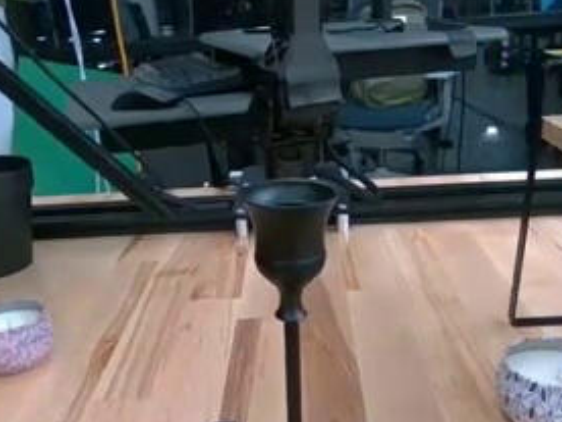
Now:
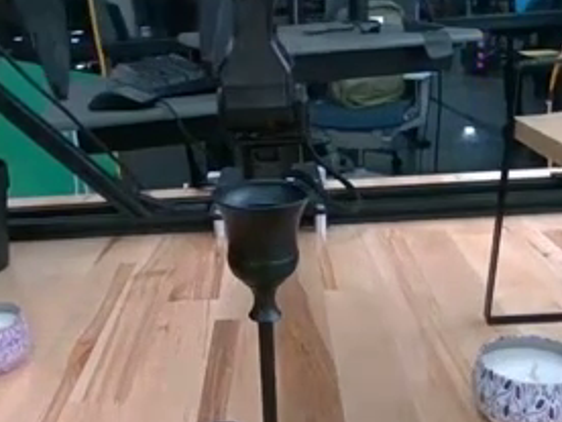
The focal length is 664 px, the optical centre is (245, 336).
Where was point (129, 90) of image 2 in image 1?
[151, 90]
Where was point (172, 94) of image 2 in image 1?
[194, 94]
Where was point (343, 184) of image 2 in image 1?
[364, 184]
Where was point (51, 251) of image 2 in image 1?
[75, 249]
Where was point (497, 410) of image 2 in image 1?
[522, 413]
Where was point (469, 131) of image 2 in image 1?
[491, 131]
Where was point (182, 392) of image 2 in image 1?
[204, 391]
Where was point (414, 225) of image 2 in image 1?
[437, 225]
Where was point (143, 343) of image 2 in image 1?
[165, 341]
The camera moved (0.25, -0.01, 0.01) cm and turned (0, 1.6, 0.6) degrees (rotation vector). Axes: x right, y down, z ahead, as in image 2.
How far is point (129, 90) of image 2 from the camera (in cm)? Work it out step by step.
In image 1: (151, 90)
Lens distortion: small
Without the rotation = (151, 90) rotated by (0, -1.6, -0.6) degrees = (129, 90)
Shift in x = 129 - 129 = 0 px, too small to triangulate
Estimated depth ~ 115.8 cm
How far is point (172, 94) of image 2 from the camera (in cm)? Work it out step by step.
In image 1: (194, 94)
Lens distortion: small
Without the rotation = (194, 94) rotated by (0, -1.6, -0.6) degrees = (173, 94)
Shift in x = 173 - 172 = 1 px, too small to triangulate
Estimated depth ~ 116.9 cm
